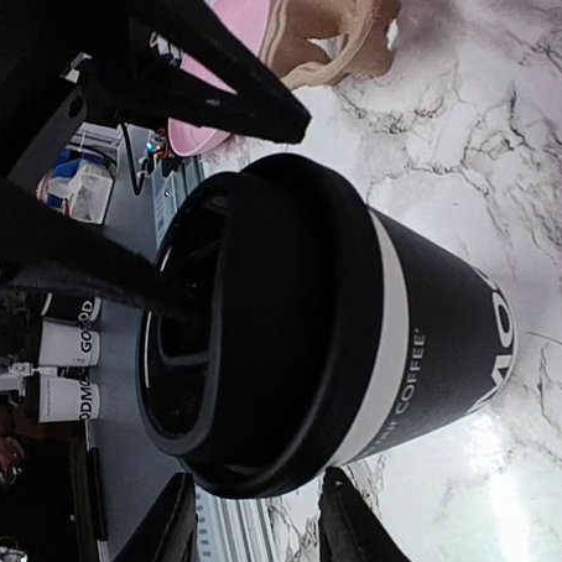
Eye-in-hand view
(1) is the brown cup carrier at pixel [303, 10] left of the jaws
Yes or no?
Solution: no
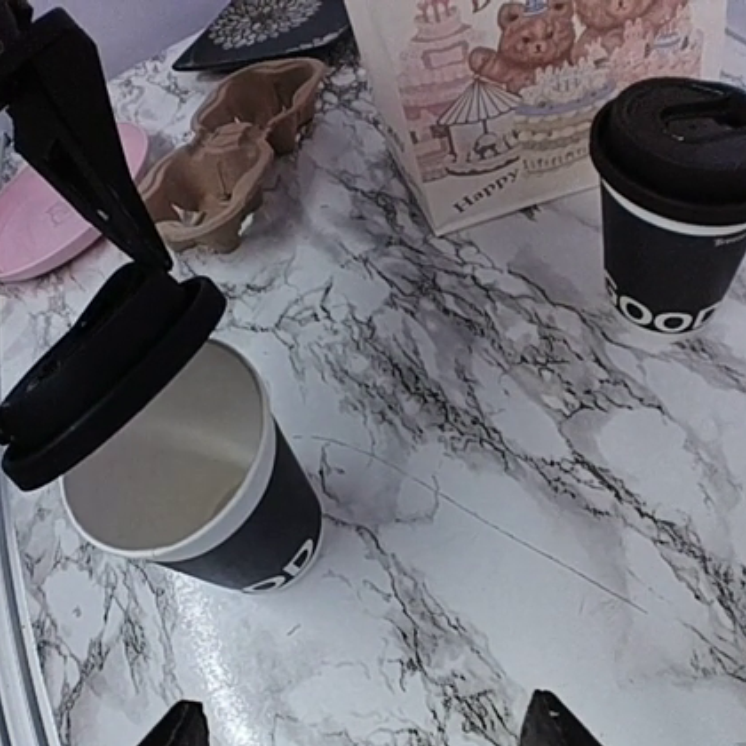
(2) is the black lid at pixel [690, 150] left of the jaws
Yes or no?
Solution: no
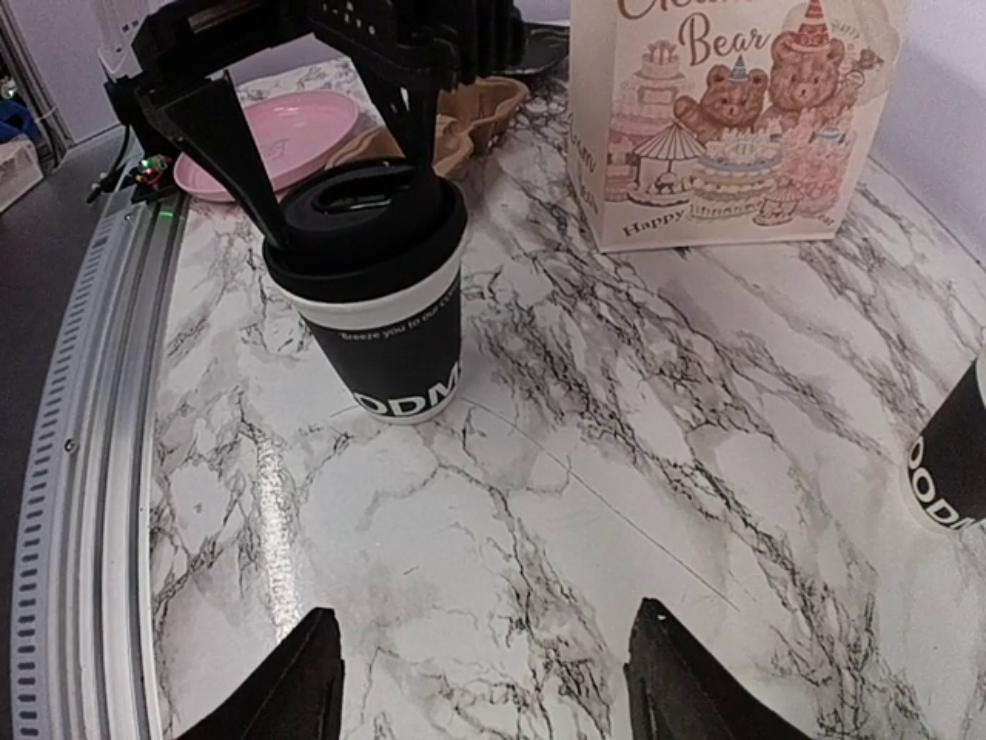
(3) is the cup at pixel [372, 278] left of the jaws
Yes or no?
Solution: yes
